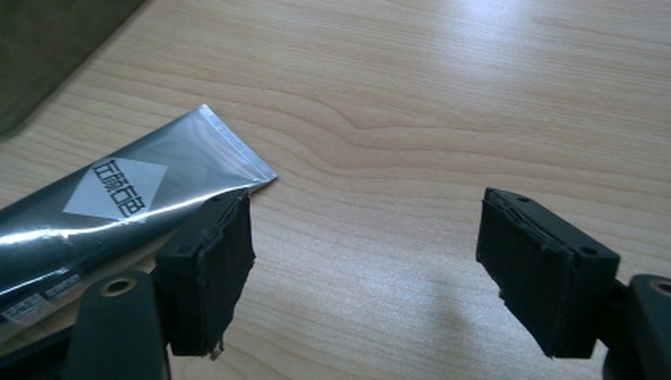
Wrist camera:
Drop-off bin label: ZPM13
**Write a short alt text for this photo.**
A shiny squeeze tube lies on a wood-grain surface beside the open black jaws of a gripper.

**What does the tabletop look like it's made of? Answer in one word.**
Wood

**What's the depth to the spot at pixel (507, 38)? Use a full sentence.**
Along the camera's viewing axis, the spot at pixel (507, 38) is 19.2 cm out.

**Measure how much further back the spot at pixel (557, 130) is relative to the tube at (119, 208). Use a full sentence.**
The distance from the camera to the spot at pixel (557, 130) minus the distance to the tube at (119, 208) comes out to 2.7 cm.

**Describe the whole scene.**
The camera looks down at a light wood-grain surface, with two black gripper jaws held open at the lower left and right. A shiny silver and dark tube with a pale diamond-shaped label lies on the left, partly behind the left jaw. The corner of a dark, flat object shows at the top left.

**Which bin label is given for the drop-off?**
ZPM13

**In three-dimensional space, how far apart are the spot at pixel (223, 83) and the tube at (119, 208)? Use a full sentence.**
The vector from the spot at pixel (223, 83) to the tube at (119, 208) has a length of 9.3 cm.

